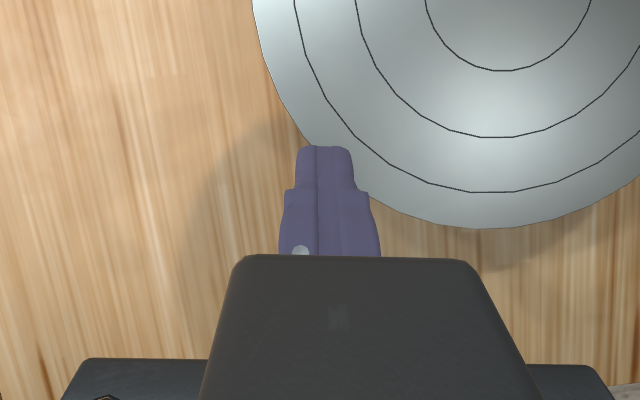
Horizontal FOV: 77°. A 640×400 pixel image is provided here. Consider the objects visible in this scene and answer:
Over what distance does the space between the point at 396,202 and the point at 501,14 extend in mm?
126

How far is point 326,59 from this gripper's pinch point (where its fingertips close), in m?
0.097

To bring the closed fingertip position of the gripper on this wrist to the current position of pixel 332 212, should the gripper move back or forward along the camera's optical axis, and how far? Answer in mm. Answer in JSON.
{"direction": "back", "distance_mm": 48}

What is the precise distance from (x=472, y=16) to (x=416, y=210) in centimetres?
12.0

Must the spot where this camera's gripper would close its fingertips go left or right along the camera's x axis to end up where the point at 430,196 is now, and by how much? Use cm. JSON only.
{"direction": "right", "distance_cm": 6.9}

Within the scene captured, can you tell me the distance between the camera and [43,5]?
33.2 centimetres

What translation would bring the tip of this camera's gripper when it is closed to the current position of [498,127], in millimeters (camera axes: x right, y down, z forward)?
(109, -30, 81)

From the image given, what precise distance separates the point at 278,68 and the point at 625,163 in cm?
22.7

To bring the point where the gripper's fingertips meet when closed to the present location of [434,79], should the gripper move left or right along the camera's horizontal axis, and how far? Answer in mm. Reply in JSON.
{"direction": "right", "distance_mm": 68}

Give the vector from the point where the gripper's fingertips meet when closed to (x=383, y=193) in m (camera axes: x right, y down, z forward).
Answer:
(0.039, 0.011, 0.087)

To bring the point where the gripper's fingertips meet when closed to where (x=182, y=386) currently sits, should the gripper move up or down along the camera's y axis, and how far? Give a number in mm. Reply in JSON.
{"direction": "down", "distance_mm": 42}

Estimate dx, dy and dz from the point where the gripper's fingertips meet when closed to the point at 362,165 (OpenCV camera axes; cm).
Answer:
(2.5, -0.7, 8.3)

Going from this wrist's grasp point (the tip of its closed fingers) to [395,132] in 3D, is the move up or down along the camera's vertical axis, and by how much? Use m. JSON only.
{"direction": "up", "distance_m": 0.027}

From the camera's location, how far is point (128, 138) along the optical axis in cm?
35.6

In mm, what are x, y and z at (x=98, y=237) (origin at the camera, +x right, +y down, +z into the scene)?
(-206, 35, 373)

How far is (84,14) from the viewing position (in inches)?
13.16

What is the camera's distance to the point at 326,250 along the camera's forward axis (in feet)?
0.342

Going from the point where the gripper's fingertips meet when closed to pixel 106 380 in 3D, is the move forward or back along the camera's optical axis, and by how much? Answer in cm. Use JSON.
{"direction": "back", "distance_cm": 11.0}

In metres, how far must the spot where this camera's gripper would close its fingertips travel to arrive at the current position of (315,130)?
0.082

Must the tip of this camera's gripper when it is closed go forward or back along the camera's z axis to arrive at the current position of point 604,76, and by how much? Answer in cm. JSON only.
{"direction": "forward", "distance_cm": 7.6}
